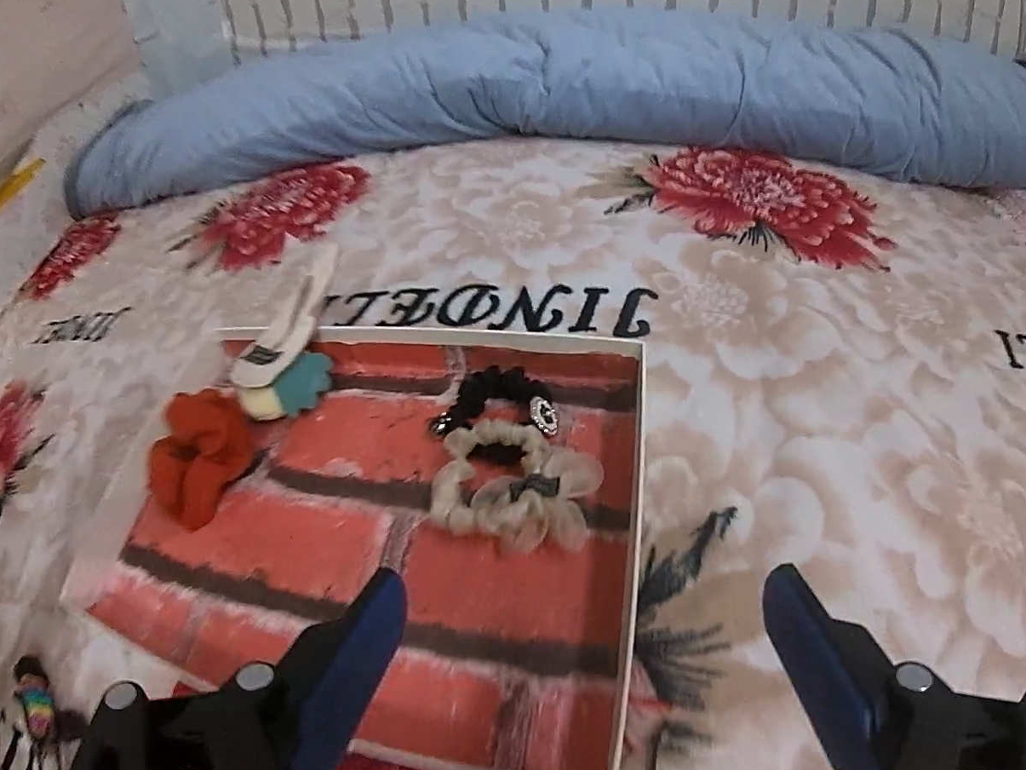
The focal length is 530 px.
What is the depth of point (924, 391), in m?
0.314
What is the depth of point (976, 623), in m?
0.209
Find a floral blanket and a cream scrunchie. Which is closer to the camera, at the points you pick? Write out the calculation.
Floral blanket: pixel (1004, 468), depth ≈ 27.0 cm
Cream scrunchie: pixel (535, 506), depth ≈ 24.5 cm
Depths: 24.5 < 27.0
Closer: cream scrunchie
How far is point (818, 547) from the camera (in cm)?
25.1
